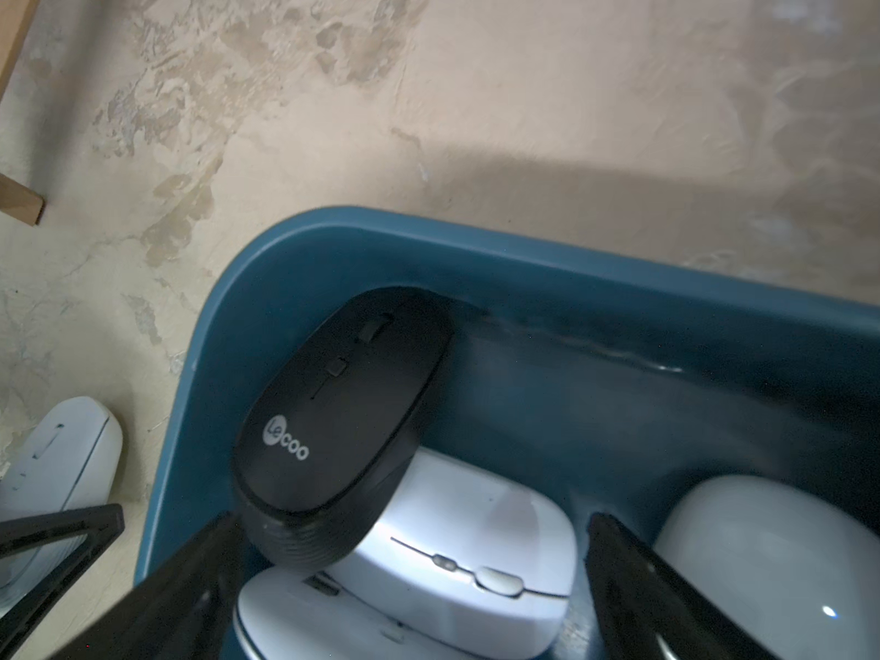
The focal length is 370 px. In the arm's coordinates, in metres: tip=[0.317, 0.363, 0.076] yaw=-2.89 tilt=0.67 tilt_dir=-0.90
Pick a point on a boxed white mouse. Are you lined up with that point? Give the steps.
Boxed white mouse: at (462, 562)
Spot straight below the gripper: (448, 497)
Gap right in the picture: about 0.005 m
Gap up in the picture: about -0.019 m
Picture right, in the arm's axes = (cos(yaw), sin(yaw)) = (cos(-2.89), sin(-2.89)) = (-0.969, -0.249)
Picture up, in the arm's axes = (-sin(yaw), cos(yaw)) = (0.249, -0.969)
Move = gap right * picture right + gap up * picture up = 0.005 * (-0.969, -0.249) + (-0.019) * (0.249, -0.969) = (-0.010, 0.017) m
Target = tip + move = (0.317, 0.363) + (-0.010, 0.017) = (0.307, 0.380) m
Length of the move = sqrt((-0.010)^2 + 0.017^2) = 0.01972 m
Lined up (within 0.02 m)? 0.01972 < 0.02, so yes
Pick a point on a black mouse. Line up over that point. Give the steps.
Black mouse: at (337, 420)
Spot straight below the gripper: (448, 497)
Gap right in the picture: about -0.031 m
Gap up in the picture: about 0.025 m
Picture right, in the arm's axes = (cos(yaw), sin(yaw)) = (cos(-2.89), sin(-2.89)) = (-0.969, -0.249)
Picture up, in the arm's axes = (-sin(yaw), cos(yaw)) = (0.249, -0.969)
Move = gap right * picture right + gap up * picture up = -0.031 * (-0.969, -0.249) + 0.025 * (0.249, -0.969) = (0.036, -0.017) m
Target = tip + move = (0.317, 0.363) + (0.036, -0.017) = (0.353, 0.346) m
Length of the move = sqrt(0.036^2 + (-0.017)^2) = 0.040 m
Lined up before the move (within 0.02 m)? 0.040 >= 0.02, so no
